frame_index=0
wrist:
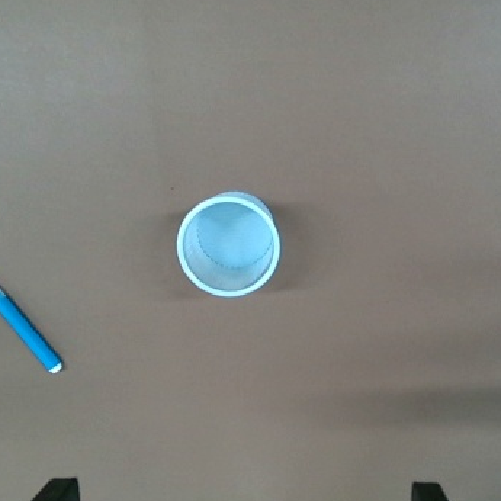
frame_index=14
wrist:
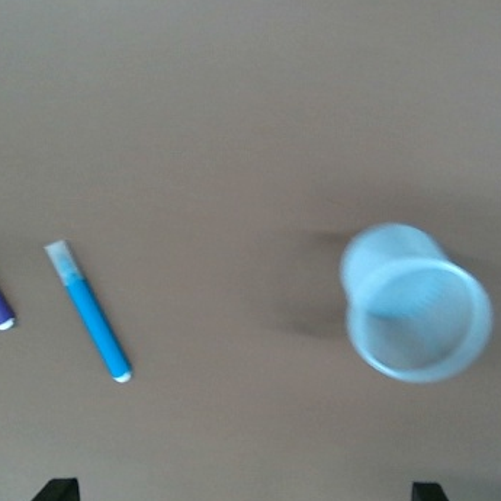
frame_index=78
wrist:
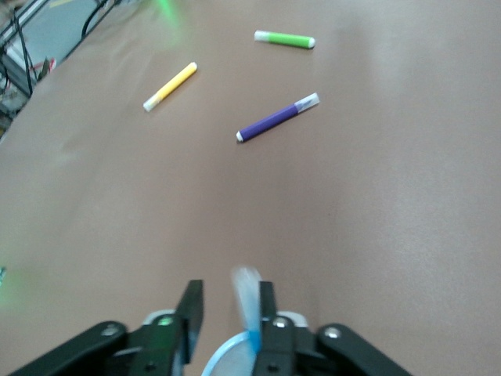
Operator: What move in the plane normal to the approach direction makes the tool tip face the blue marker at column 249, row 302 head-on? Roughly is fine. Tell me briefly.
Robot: I'd say 1cm to the right and 3cm down.
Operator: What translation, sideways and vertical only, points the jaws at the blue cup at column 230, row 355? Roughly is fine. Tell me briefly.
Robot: Approximately 0cm to the left and 6cm down.
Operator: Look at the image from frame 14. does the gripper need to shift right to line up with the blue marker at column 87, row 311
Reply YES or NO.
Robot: NO
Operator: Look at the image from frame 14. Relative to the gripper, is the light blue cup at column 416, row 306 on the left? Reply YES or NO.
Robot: NO
